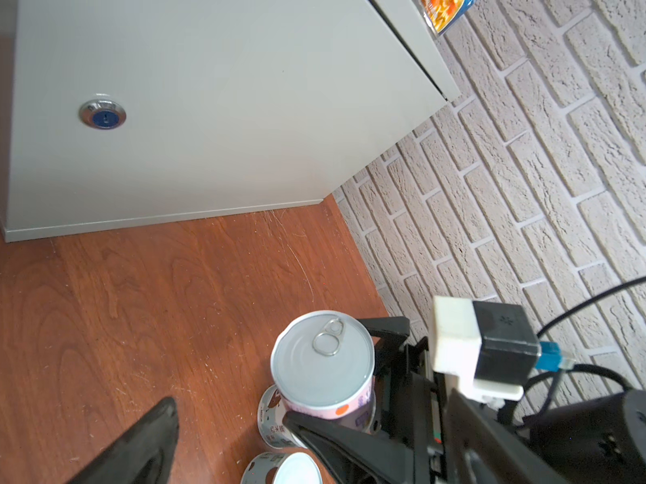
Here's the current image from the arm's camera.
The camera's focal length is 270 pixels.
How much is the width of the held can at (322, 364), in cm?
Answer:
7.3 cm.
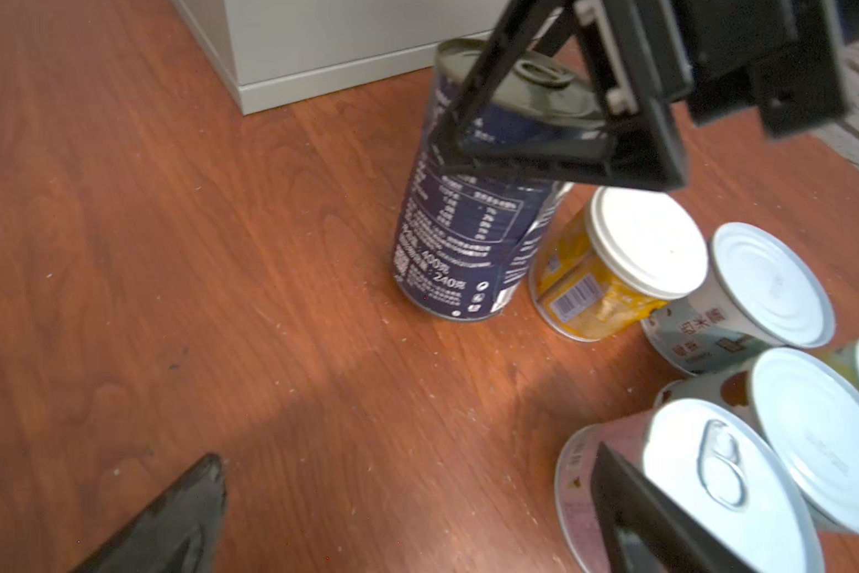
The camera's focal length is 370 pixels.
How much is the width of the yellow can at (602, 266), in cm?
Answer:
6.5 cm.
